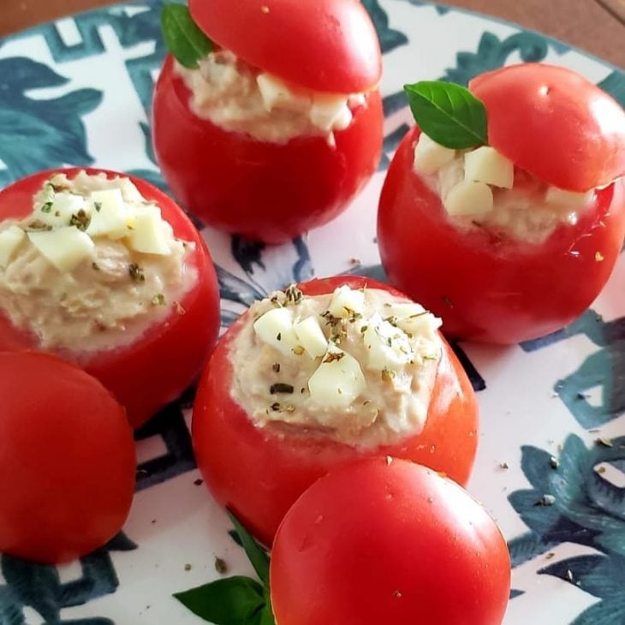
1. From the camera, how far is the red tomato seen at (x=306, y=456)? (Unit: millimetres)
343 mm
2. how far is it the stuffed tomato seen at (x=328, y=395) to the diced white cheese cube seen at (x=63, y=246)
(Unit: millimetres)
76 mm
3. Find the depth of the stuffed tomato seen at (x=328, y=395). (Unit: millimetres)
335 mm
4. What's the depth of the diced white cheese cube seen at (x=63, y=246) in this frame? (Unit: millimetres)
358 mm
5. I want to know how far the spot at (x=544, y=414) is from the camera. (Unit: millimetres)
397 mm
6. Now find how far the red tomato seen at (x=306, y=456) is from the creamy filling seen at (x=337, y=365). (Unit: millimetres)
23 mm
7. Which is closer to the camera if you compare the creamy filling seen at (x=337, y=365) and the spot at (x=22, y=52)?
the creamy filling seen at (x=337, y=365)
